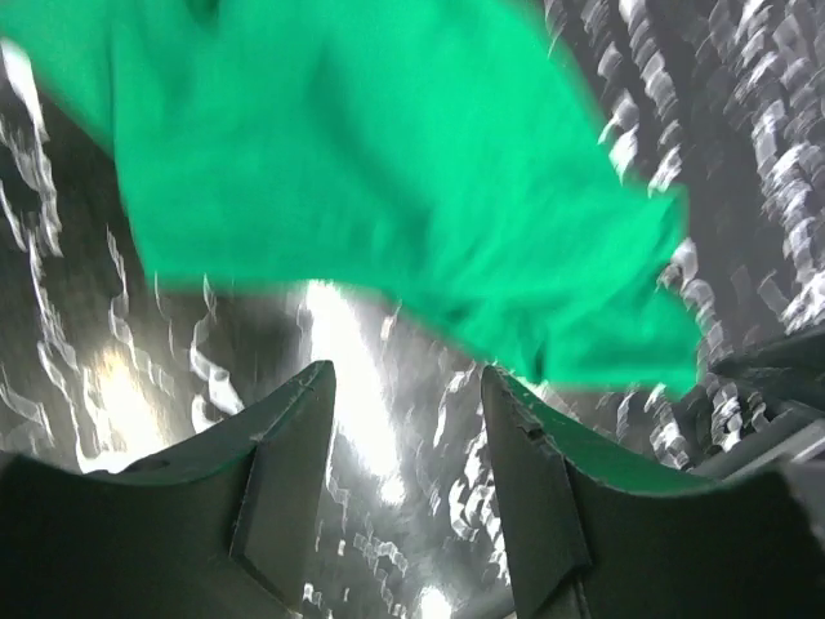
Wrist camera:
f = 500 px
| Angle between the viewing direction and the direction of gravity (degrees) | 21° |
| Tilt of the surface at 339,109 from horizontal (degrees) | 36° |
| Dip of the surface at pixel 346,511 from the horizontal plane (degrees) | 0° |
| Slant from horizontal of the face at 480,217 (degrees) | 8° |
